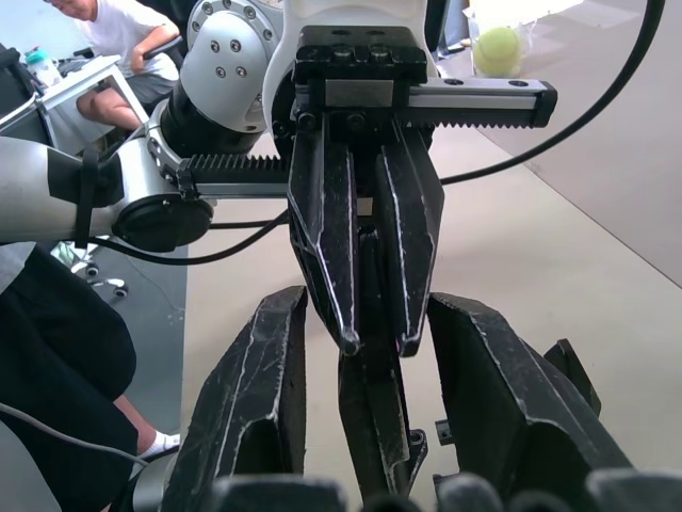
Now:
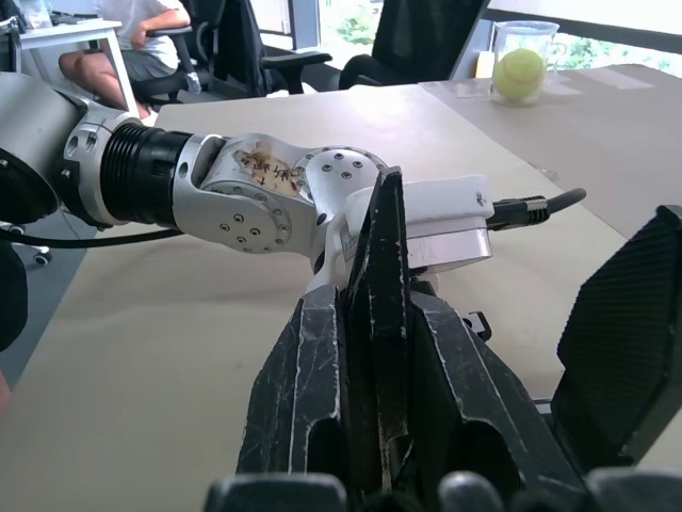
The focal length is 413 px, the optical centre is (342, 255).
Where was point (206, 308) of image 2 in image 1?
hidden
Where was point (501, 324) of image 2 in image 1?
hidden
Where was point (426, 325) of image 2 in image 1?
on the gripper
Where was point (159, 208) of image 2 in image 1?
moved
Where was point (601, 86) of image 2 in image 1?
[584, 31]
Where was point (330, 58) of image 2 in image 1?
hidden
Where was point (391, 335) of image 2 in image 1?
on the gripper
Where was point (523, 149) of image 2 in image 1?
[510, 139]
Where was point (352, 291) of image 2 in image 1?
on the gripper
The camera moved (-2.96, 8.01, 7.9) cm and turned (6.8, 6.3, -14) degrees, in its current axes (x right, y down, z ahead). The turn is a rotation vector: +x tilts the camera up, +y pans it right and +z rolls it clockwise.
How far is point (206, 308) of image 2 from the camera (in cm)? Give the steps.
Match in image 1: hidden, so can't triangulate
Depth: about 25.7 cm
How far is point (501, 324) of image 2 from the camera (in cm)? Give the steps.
Match in image 1: hidden, so can't triangulate
Depth: about 23.5 cm
